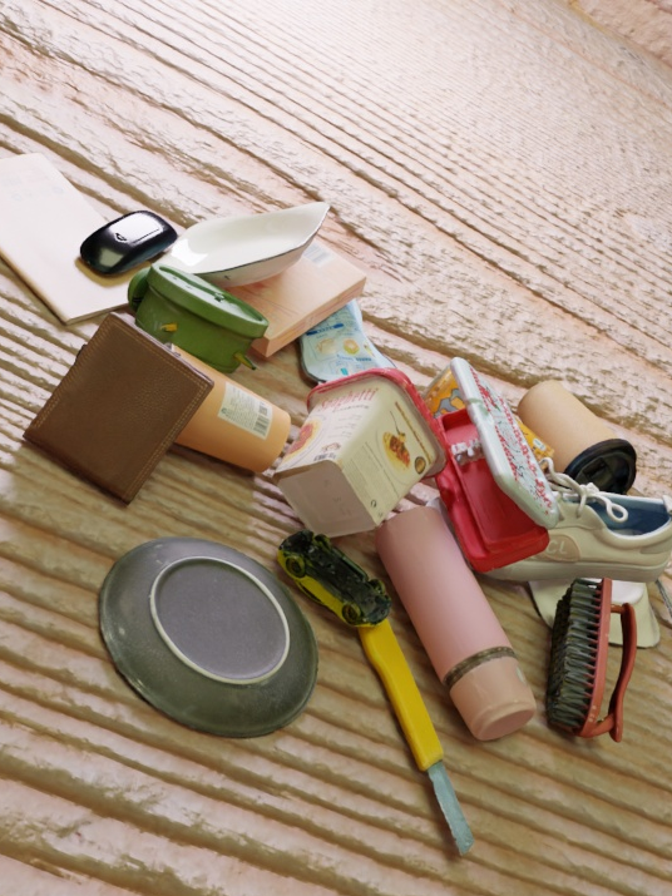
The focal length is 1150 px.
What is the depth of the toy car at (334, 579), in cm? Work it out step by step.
Opposite edges: (283, 539), (385, 620)
Actual size parallel to the image plane ≈ 10.6 cm
Size in the image = √((385 − 283)² + (620 − 539)²) = 130 px
Distance from the camera = focal length × actual size / size in the image = 1150 × 10.6 / 130 = 93.8 cm
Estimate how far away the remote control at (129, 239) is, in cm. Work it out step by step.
Opposite edges: (83, 263), (169, 222)
Actual size parallel to the image plane ≈ 9.2 cm
Size in the image = √((169 − 83)² + (263 − 222)²) = 95 px
Distance from the camera = focal length × actual size / size in the image = 1150 × 9.2 / 95 = 111.4 cm
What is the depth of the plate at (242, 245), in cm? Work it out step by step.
Opposite edges: (157, 263), (314, 236)
Actual size parallel to the image plane ≈ 15.8 cm
Size in the image = √((314 − 157)² + (263 − 236)²) = 159 px
Distance from the camera = focal length × actual size / size in the image = 1150 × 15.8 / 159 = 114.3 cm
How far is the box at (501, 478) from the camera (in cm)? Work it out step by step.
Opposite edges: (451, 361), (535, 556)
Actual size parallel to the image plane ≈ 18.8 cm
Size in the image = √((535 − 451)² + (556 − 361)²) = 212 px
Distance from the camera = focal length × actual size / size in the image = 1150 × 18.8 / 212 = 102.0 cm
